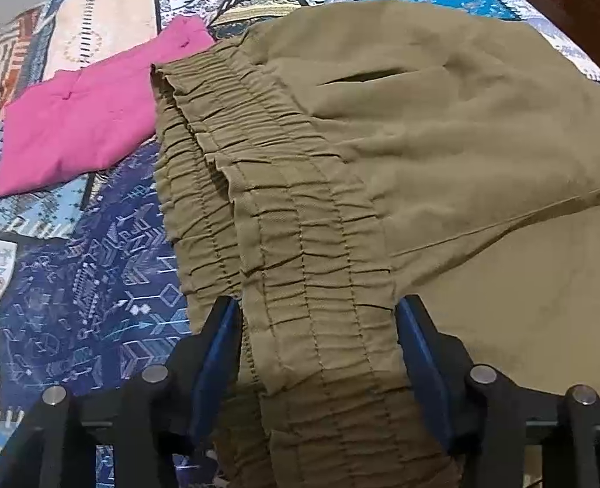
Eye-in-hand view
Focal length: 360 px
**Question:** What depth would a depth sensor at the camera report for the folded pink garment located at (x=82, y=124)? No need to be exact.
**Answer:** Approximately 28 cm

**Question:** Estimate the distance that separates the gathered elastic waistband located at (x=304, y=259) and the folded pink garment located at (x=82, y=124). No need to be exact.
**Answer:** Approximately 29 cm

**Question:** The gathered elastic waistband located at (x=304, y=259) — depth? No need to be exact.
**Answer:** Approximately 12 cm

**Question:** What depth does the camera see the patchwork bedspread located at (x=93, y=282) at? No need to be exact.
**Answer:** Approximately 17 cm

**Question:** Is the point at (x=322, y=423) located more distant from the camera compared to the point at (x=599, y=205)? Return a boolean.
**Answer:** False

**Question:** how far away is the point at (x=568, y=93) from the camera in this shot
No need to be exact.
**Answer:** Approximately 18 cm

